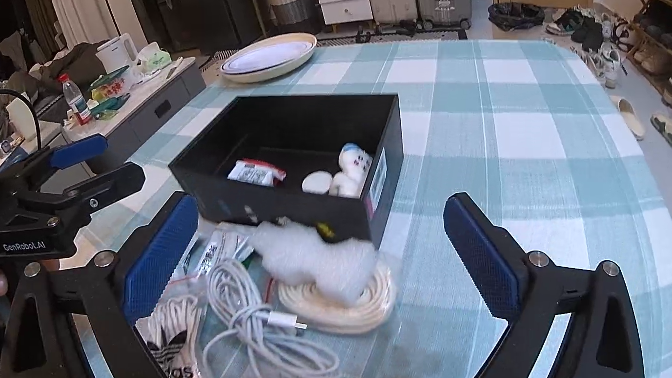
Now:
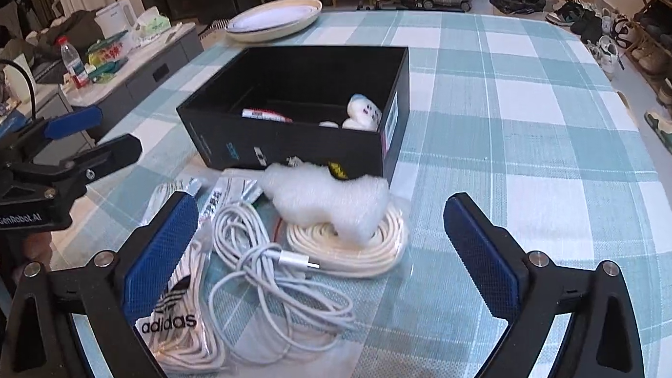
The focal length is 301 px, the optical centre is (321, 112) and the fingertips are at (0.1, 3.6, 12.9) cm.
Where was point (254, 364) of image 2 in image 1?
out of view
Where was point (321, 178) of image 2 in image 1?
[309, 239]
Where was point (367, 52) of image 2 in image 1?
[357, 101]
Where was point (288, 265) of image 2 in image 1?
[277, 325]
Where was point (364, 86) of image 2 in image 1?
[356, 133]
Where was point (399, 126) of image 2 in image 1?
[389, 179]
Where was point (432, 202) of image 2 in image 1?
[424, 254]
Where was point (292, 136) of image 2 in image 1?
[280, 196]
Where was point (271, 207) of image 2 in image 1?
[261, 266]
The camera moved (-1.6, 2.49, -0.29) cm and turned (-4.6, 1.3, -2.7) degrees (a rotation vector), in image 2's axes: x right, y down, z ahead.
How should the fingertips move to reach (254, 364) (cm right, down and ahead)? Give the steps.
Match in image 1: out of view, so can't triangulate
Depth by eye: about 13.0 cm
Right of the camera: about -4.1 cm
Down from the camera: about 15.2 cm
From the fingertips = (right, down, depth) - fingertips = (-4.1, 15.2, 13.0) - (0.1, 3.6, 12.9) = (-4.2, 11.6, 0.1) cm
Between the fingers? no
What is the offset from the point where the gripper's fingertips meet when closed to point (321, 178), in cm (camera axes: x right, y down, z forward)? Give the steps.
Match in image 1: (309, 239)
Lens distortion: too large to triangulate
Depth by eye: about 19.0 cm
Right of the camera = (x - centre x) * depth / focal length = (321 - 321) * 19.0 / 301 = 0.0 cm
Down from the camera = (y - centre y) * depth / focal length = (178 - 112) * 19.0 / 301 = 4.2 cm
From the fingertips = (right, down, depth) - fingertips = (0.0, 4.2, 19.0) - (0.1, 3.6, 12.9) = (-0.1, 0.6, 6.1) cm
Between the fingers? no
